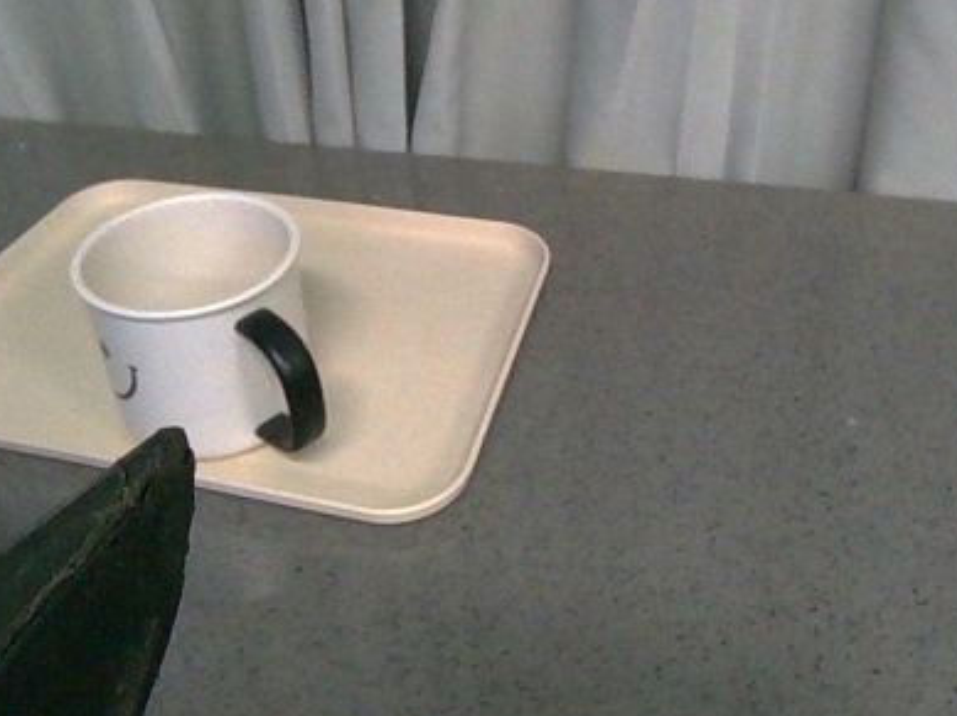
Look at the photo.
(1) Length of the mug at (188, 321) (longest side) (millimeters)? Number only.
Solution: 119
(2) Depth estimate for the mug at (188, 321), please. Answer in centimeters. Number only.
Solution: 39
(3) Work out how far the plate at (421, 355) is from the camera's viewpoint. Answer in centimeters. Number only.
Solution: 50
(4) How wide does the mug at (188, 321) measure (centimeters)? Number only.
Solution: 8
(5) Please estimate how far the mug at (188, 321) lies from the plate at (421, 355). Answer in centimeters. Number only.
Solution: 14
